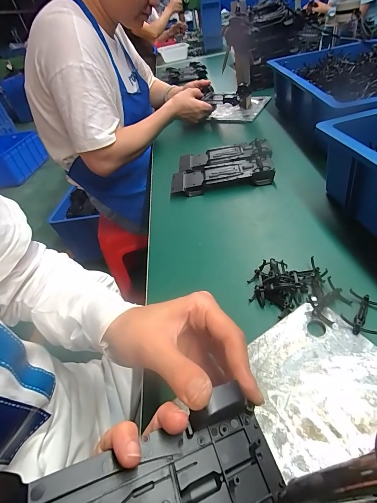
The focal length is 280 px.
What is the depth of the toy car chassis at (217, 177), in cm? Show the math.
Edges: (170, 186), (275, 170)
Actual size ≈ 20.4 cm
Size in pixels = √((275 − 170)² + (186 − 170)²) = 106 px
Depth = focal length × actual size ÷ size in pixels = 280 × 20.4 ÷ 106 = 53.9 cm
